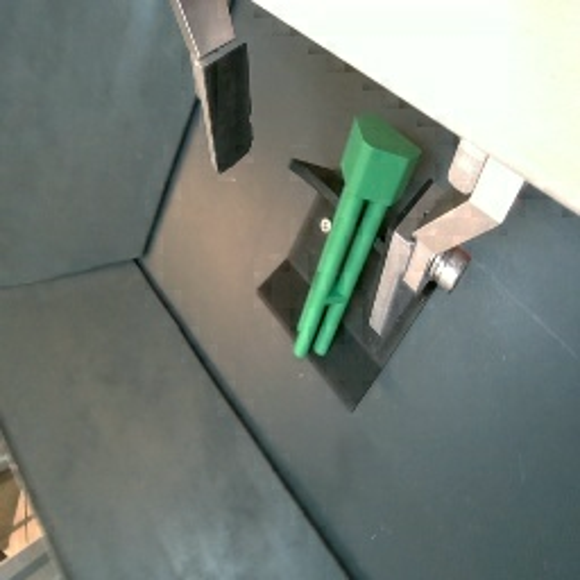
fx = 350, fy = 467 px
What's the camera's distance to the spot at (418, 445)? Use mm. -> Estimated at 308 mm.
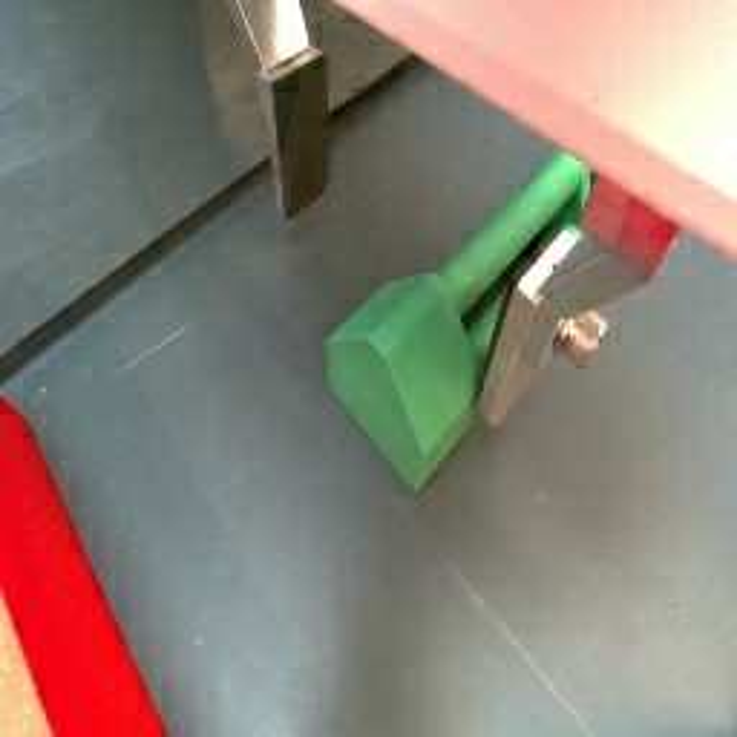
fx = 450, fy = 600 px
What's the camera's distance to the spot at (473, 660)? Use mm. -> Estimated at 117 mm.
